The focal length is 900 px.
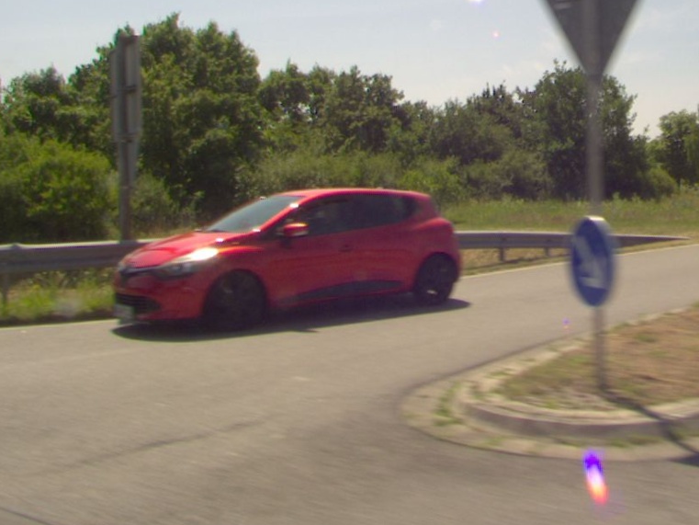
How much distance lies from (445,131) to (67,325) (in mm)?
50061

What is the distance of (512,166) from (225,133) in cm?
2074

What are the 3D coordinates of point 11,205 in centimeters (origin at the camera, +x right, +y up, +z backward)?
(-1032, 181, -3075)

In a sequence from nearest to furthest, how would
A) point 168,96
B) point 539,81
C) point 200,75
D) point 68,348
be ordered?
point 68,348 → point 168,96 → point 200,75 → point 539,81

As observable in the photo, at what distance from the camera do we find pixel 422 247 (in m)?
10.9

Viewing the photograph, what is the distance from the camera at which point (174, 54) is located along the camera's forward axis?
49.4 m

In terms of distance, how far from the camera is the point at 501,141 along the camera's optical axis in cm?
5777

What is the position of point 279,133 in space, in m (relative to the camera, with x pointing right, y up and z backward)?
(-4.30, 7.94, -59.12)

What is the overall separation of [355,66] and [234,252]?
5123cm

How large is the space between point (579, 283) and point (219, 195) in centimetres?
3412

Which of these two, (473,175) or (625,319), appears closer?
(625,319)

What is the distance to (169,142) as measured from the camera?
4007cm

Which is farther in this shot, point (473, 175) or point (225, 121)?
point (473, 175)

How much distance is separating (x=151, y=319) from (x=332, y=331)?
176 cm

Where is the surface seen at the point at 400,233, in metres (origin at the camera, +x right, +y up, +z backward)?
(0.63, 0.33, -10.77)

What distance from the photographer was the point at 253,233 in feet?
32.2

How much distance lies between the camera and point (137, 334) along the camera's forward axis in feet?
32.2

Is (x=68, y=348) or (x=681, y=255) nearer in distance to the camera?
(x=68, y=348)

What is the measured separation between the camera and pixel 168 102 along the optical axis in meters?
39.4

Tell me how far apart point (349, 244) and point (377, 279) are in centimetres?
55

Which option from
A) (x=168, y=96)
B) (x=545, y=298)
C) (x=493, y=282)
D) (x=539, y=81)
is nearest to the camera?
(x=545, y=298)

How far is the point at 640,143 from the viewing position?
54.5 metres

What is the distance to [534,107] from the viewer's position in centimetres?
6371
